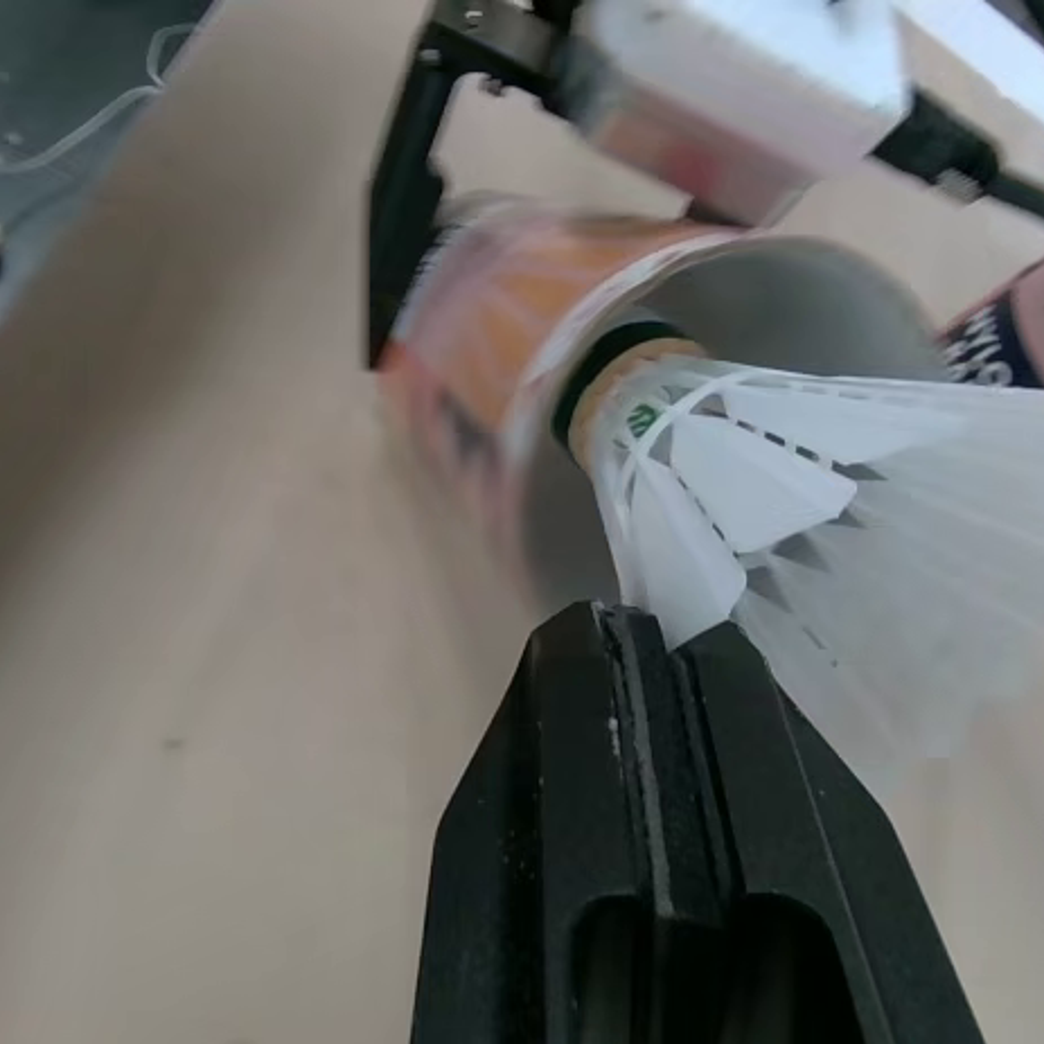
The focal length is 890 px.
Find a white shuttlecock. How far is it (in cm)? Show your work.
Pixel: (894, 531)
Opposite edges: (653, 363), (1041, 635)
Size in pixels = √((1041 - 653)² + (635 - 363)²) = 474 px
Physical size ≈ 6.7 cm
Distance = focal length · physical size / size in pixels = 890 · 6.7 / 474 = 12.6 cm
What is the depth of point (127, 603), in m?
0.19
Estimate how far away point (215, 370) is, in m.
0.22
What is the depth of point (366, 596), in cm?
21.6
